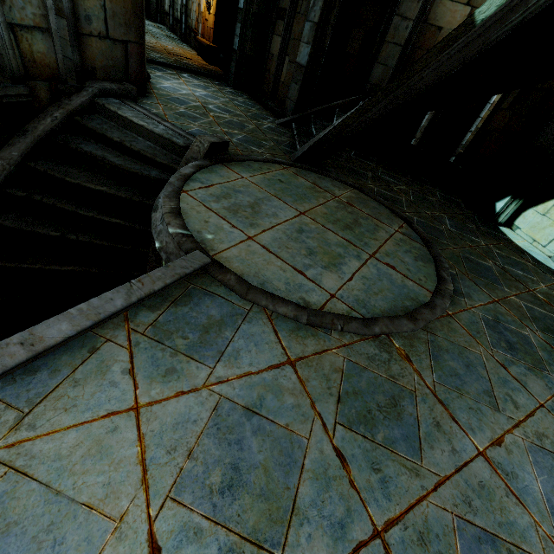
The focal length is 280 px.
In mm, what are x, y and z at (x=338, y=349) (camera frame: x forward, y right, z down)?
(2074, 463, 541)

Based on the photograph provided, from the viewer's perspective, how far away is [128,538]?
42.9 inches

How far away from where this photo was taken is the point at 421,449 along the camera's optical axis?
1678 mm

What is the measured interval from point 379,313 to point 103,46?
18.7 ft

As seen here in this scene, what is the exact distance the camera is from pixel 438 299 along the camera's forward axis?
9.41 feet

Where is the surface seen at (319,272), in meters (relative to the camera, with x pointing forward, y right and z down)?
(2.71, 0.42, -0.05)

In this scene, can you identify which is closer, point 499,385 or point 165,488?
point 165,488

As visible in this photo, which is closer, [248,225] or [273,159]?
[248,225]

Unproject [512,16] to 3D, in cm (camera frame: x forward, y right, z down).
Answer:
(313, 265, -295)

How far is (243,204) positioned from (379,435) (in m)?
2.64

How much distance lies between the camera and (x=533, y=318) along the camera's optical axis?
10.4ft

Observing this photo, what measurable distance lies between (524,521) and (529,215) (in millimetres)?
5496

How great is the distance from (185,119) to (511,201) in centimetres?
612

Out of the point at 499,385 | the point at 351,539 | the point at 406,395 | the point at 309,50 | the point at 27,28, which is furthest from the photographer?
the point at 309,50

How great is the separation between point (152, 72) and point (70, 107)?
12.8 ft

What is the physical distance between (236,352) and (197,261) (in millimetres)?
843

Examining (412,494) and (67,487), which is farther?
(412,494)

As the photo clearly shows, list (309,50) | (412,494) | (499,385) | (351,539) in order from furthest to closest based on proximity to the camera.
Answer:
(309,50) → (499,385) → (412,494) → (351,539)

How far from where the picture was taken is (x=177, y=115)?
16.6ft

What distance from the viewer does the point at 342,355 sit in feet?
6.70

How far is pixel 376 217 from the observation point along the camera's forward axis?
13.3 feet

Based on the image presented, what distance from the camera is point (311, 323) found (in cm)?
216

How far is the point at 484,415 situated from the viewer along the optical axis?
1.99 m
